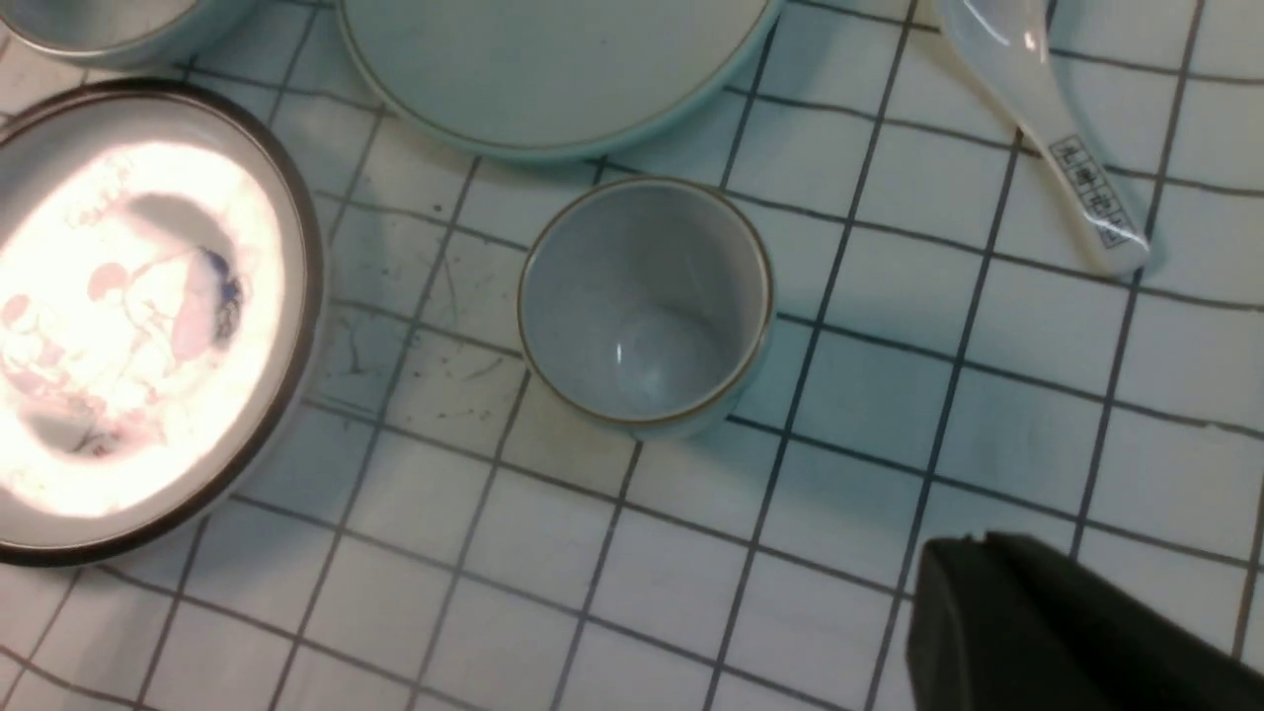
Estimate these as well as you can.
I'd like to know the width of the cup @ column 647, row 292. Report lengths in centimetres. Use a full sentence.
Width-wise, the cup @ column 647, row 292 comes in at 7.5 centimetres.
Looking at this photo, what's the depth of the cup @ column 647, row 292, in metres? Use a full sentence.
The cup @ column 647, row 292 has a depth from the camera of 0.309 metres.
